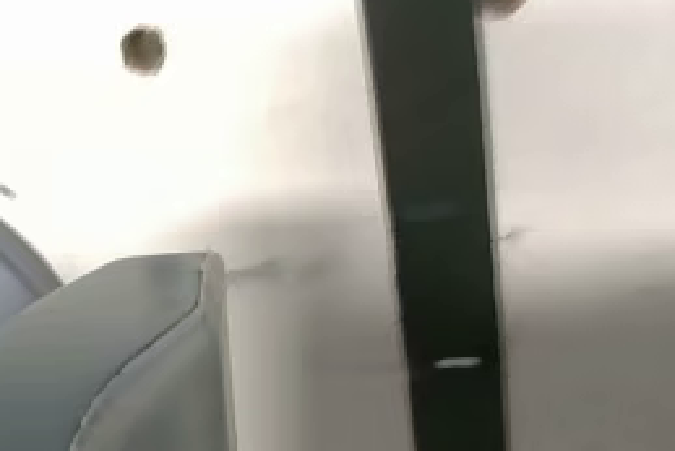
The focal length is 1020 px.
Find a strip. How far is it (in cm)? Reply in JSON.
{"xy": [441, 295], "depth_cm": 20.2}
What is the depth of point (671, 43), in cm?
17.4
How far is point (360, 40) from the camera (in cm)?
18.2
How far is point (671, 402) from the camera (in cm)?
20.5
